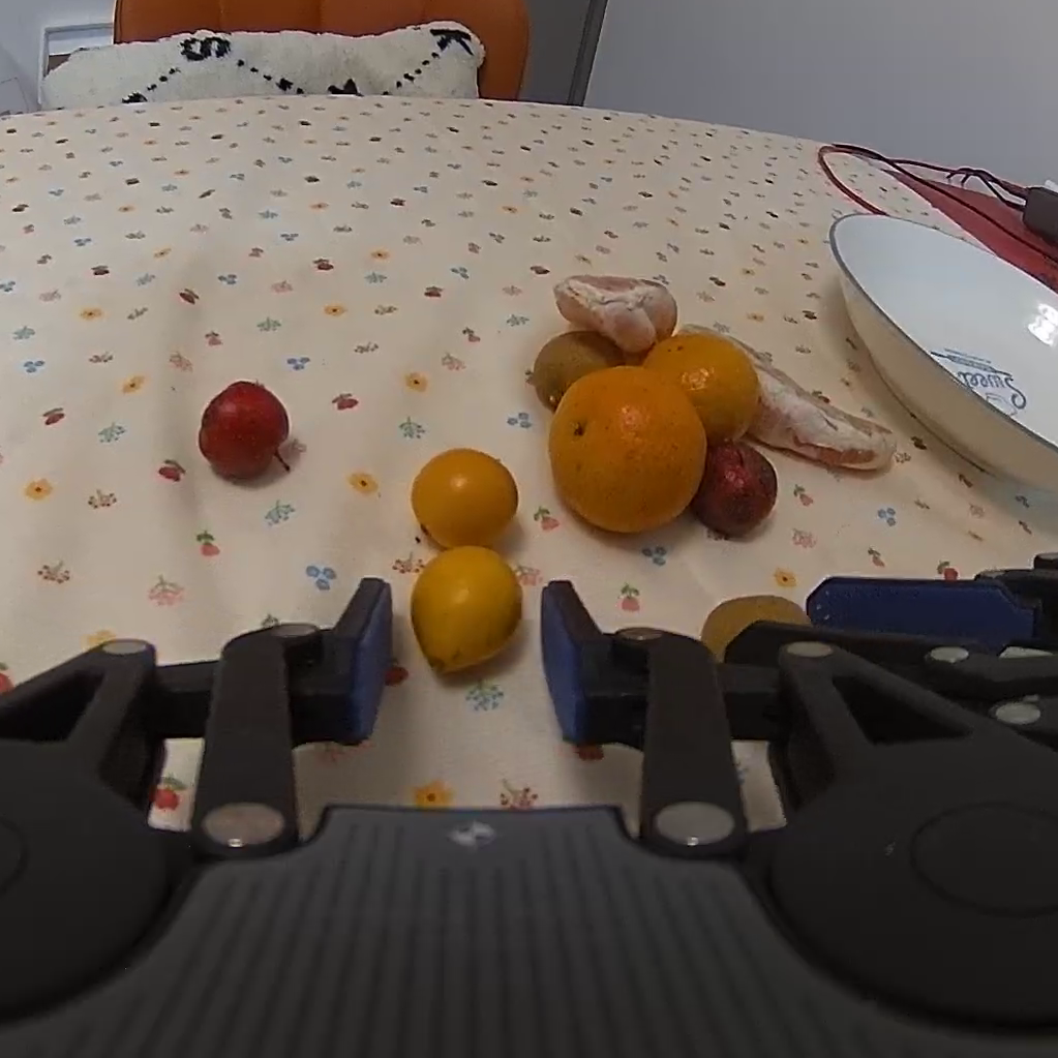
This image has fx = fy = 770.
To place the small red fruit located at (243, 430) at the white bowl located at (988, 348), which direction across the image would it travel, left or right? right
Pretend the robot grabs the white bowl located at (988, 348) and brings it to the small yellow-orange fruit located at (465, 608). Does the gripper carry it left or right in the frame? left
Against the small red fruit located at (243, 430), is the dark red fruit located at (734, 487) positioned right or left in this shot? right
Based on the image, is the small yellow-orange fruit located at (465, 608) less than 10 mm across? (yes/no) No
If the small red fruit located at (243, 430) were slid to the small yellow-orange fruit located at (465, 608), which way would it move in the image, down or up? down
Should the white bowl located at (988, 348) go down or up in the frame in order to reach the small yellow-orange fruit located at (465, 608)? down
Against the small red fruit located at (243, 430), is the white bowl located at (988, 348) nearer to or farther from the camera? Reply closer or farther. farther
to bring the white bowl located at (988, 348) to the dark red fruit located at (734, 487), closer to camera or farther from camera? closer
